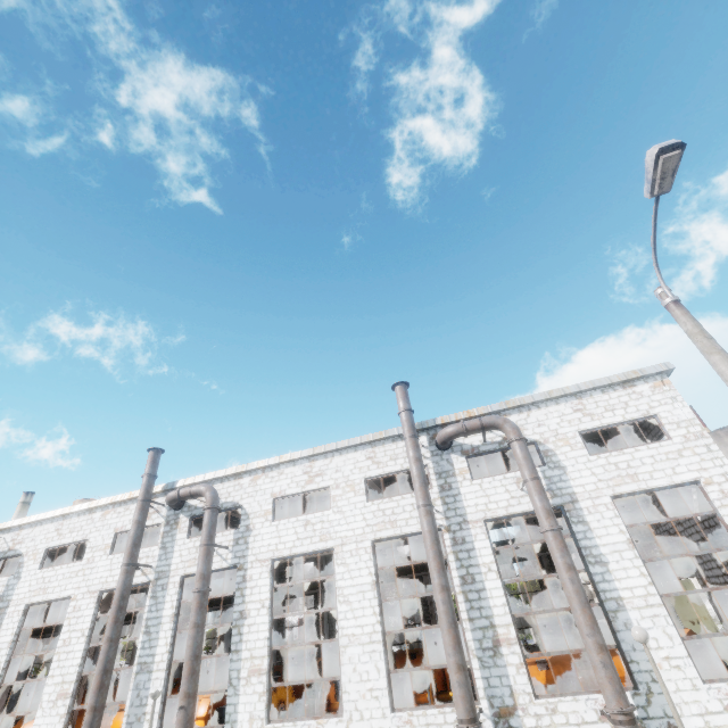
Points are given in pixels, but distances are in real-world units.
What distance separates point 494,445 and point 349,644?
30.1 ft

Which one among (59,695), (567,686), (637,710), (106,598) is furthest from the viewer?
(106,598)

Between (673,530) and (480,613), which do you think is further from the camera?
(673,530)

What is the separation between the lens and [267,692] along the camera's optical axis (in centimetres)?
1314

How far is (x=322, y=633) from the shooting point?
2873cm

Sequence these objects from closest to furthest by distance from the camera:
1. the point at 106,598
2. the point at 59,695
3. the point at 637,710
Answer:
the point at 637,710
the point at 59,695
the point at 106,598

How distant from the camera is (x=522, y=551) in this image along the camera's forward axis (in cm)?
2750

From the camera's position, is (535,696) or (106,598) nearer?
(535,696)

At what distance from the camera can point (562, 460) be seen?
46.3 ft

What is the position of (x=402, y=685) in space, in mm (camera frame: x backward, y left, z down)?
(-22547, -2360, 19905)

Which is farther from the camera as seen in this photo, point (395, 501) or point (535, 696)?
point (395, 501)

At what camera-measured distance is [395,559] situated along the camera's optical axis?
2966 centimetres

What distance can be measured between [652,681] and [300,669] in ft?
73.9

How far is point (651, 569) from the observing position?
2031cm

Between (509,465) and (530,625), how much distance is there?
115 feet

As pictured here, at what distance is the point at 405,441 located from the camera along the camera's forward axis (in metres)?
15.3

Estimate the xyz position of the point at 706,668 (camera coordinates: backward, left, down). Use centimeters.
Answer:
(-1184, -1115, 989)

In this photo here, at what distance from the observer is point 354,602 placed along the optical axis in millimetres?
13711

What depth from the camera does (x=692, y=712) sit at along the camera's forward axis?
9.86 meters

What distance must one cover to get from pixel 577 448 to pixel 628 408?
2.64 metres

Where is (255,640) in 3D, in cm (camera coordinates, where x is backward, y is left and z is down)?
(-1404, 419, 1068)

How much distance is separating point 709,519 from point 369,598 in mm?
13359

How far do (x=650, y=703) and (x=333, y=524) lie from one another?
1101cm
